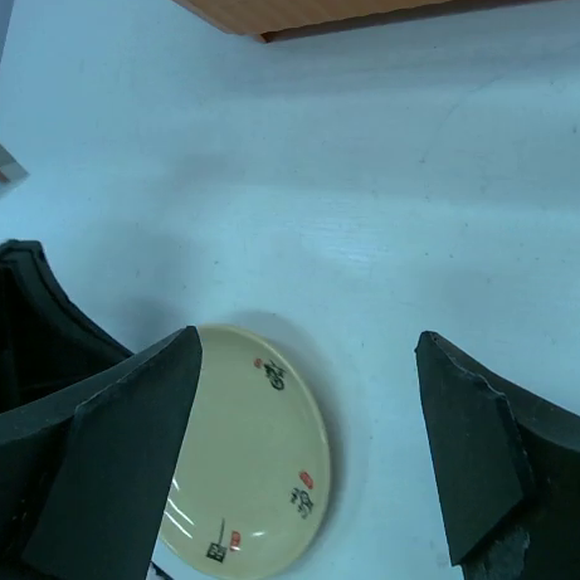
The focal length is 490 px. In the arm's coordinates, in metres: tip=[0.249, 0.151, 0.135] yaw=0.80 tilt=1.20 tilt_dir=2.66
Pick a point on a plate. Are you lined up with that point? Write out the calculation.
Plate: at (250, 485)
Going straight down, the gripper lands at: (460, 360)
Gap right in the picture ≈ -0.138 m
Gap up in the picture ≈ -0.073 m
Picture right, in the arm's axes = (cos(yaw), sin(yaw)) = (cos(0.80), sin(0.80)) = (0.697, 0.717)
Picture up, in the arm's axes = (-sin(yaw), cos(yaw)) = (-0.717, 0.697)
Move = gap right * picture right + gap up * picture up = -0.138 * (0.697, 0.717) + (-0.073) * (-0.717, 0.697) = (-0.044, -0.150) m
Target = tip + move = (0.249, 0.151) + (-0.044, -0.150) = (0.205, 0.001) m
Length of the move = sqrt((-0.044)^2 + (-0.150)^2) = 0.156 m
Lined up (within 0.02 m)? 0.156 >= 0.02, so no
